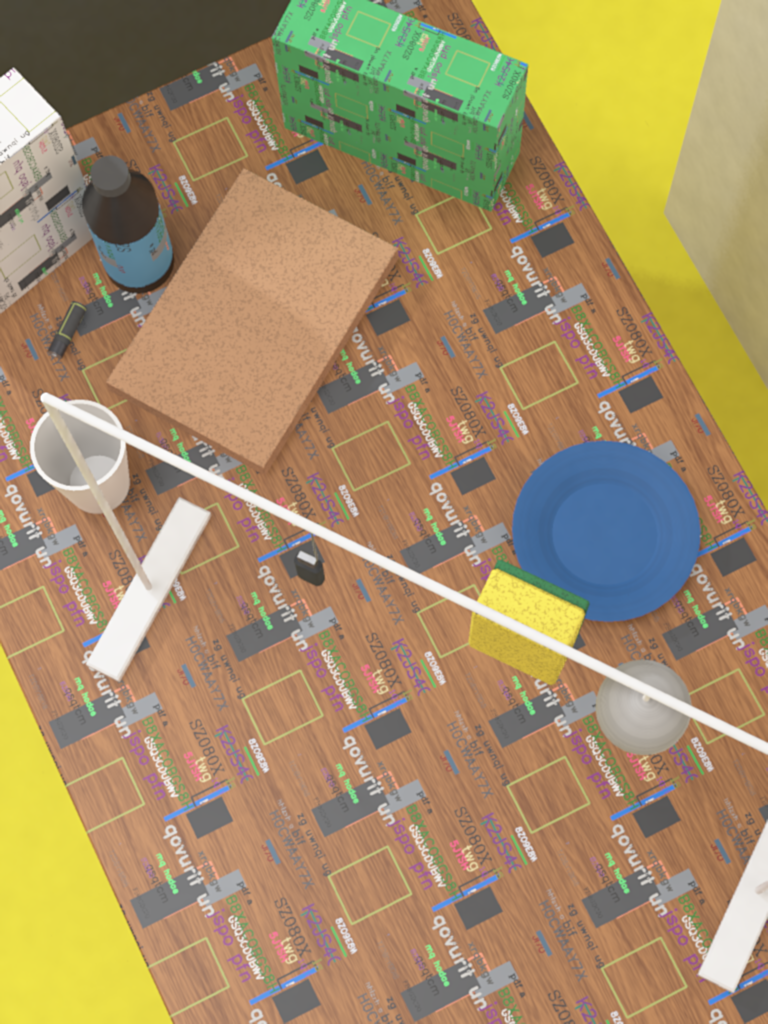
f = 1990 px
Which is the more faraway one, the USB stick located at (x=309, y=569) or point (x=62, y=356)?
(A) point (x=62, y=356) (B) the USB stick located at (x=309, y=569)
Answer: A
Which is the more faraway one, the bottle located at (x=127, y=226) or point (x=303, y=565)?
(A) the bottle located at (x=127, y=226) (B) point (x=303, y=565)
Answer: A
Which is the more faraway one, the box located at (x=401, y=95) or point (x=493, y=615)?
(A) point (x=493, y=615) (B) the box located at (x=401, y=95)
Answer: B
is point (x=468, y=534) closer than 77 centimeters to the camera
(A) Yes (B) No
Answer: B
